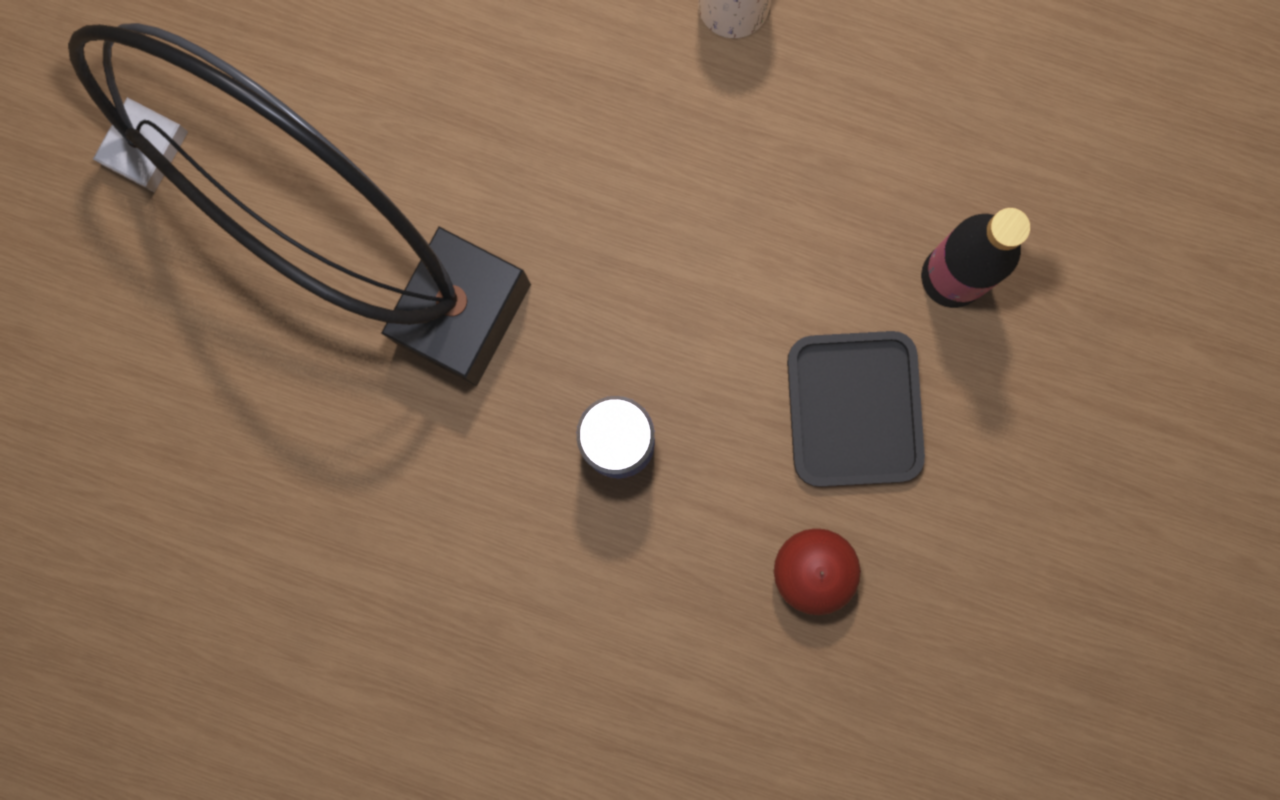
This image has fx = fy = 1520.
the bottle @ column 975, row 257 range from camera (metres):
1.24
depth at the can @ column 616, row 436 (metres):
1.28
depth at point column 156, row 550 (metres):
1.40
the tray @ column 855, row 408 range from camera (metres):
1.40
